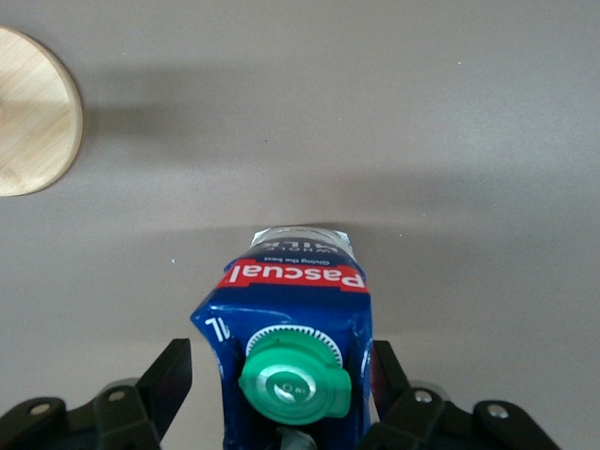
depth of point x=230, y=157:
11 inches
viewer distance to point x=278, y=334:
4 inches
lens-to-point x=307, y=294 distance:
5 inches
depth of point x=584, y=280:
12 inches
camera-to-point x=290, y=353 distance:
4 inches
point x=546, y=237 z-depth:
12 inches
